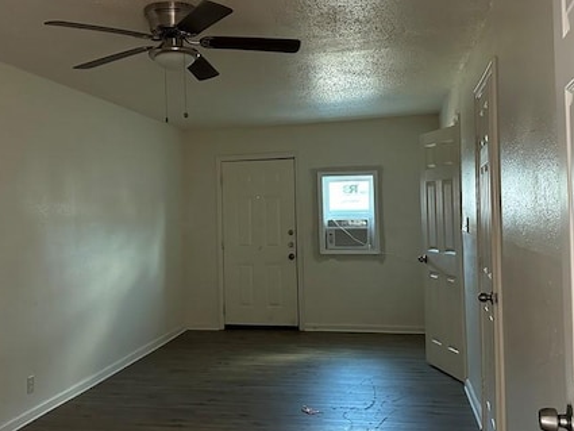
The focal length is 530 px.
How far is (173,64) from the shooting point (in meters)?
2.64

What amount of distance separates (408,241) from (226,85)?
2.90 m

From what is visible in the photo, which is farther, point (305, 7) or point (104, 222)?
point (104, 222)

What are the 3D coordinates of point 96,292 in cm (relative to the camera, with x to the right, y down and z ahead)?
(-162, 65, 446)

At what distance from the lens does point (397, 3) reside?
2.64 metres

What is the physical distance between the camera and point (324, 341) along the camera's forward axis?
5736 mm

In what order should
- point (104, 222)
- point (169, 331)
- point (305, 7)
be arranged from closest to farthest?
point (305, 7) < point (104, 222) < point (169, 331)

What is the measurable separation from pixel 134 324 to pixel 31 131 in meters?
2.23

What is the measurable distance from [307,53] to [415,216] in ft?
10.1

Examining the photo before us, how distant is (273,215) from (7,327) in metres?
3.46

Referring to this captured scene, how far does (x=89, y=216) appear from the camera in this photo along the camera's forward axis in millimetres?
4377

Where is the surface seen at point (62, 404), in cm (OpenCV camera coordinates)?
(-166, 140, 391)

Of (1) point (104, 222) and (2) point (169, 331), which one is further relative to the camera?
(2) point (169, 331)

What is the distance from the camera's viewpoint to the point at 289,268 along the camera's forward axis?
6337 mm

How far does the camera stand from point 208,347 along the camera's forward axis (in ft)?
18.2

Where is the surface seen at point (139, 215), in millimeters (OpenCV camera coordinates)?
(-1482, -2, 5291)

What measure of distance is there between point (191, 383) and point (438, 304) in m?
2.19

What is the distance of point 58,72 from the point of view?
144 inches

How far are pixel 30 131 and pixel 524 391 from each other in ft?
11.1

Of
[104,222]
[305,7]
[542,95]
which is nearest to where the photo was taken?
[542,95]

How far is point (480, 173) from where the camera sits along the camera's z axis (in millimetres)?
3116

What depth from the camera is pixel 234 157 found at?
21.0ft
